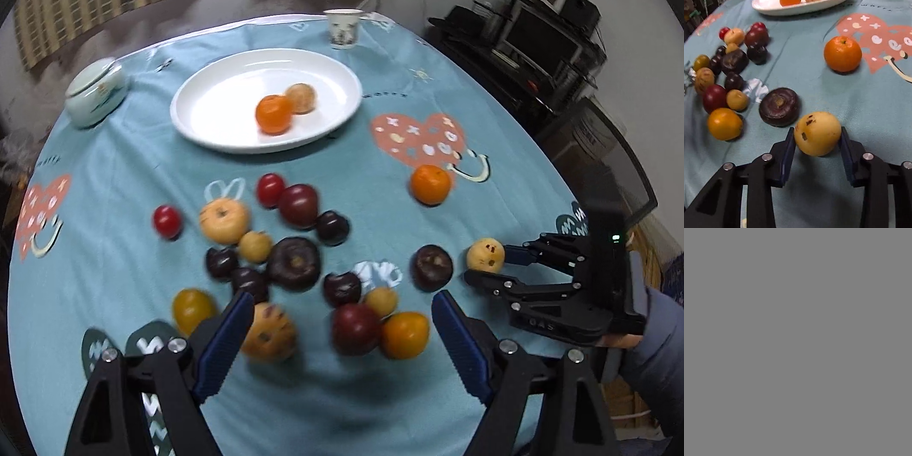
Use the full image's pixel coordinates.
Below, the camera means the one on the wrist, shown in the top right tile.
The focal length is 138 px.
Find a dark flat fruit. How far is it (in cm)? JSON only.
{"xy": [779, 106], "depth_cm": 12.8}
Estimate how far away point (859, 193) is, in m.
0.097
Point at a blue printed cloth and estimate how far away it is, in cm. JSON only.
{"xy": [909, 106], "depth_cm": 12.9}
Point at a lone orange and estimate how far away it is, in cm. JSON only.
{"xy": [842, 53], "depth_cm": 13.8}
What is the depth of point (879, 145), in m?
0.116
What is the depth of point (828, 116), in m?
0.102
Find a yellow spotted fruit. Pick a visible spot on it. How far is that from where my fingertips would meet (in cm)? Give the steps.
Where the fingertips would meet: pixel (819, 134), depth ≈ 12.9 cm
Yellow spotted fruit: pixel (817, 133), depth ≈ 9.4 cm
Ahead = object depth − fingertip depth = 9.4 − 12.9 = -3.5 cm
Right of the fingertips ≈ -0.2 cm
Down from the fingertips ≈ -1.0 cm
Distance = √(ahead² + right² + down²) = √((-3.5)² + (-0.2)² + (-1.0)²) = 3.6 cm
